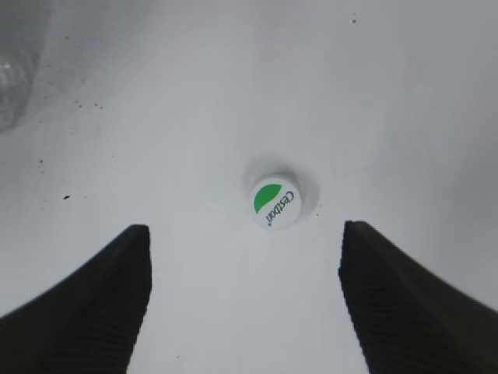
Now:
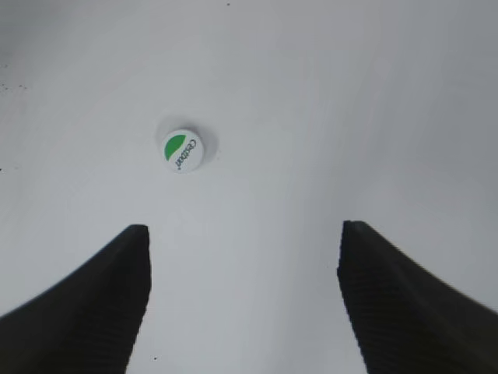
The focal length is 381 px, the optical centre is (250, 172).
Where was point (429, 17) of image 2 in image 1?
out of view
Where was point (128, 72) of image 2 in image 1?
[220, 99]
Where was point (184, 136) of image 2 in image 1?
[279, 186]
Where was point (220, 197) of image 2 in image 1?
[314, 262]
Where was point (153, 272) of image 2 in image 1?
[222, 338]
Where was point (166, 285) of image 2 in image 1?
[236, 356]
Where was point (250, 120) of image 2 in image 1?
[365, 171]
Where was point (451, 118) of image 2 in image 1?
out of view
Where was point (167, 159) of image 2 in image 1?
[256, 211]
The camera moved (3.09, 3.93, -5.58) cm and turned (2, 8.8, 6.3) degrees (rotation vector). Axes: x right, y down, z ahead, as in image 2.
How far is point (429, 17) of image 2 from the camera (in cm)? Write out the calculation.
Match in image 1: out of view, so can't triangulate
Depth ≈ 26.9 cm
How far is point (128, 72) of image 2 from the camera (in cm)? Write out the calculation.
Match in image 1: (220, 99)
Lens distortion: small
With the camera's turn undone = (220, 99) rotated by (-2, -8.8, -6.3) degrees = (153, 118)
Disparity in y = 118 - 72 = 46 px
Pixels from centre = 118 - 172 = -54 px
Depth = (focal length * move down - pixels from centre * move ahead) / disparity = (381 * 3.93 - (-54) * (-5.58)) / 46 = (1497.33 - 301.32) / 46 = 1196.01 / 46 = 26.0 cm
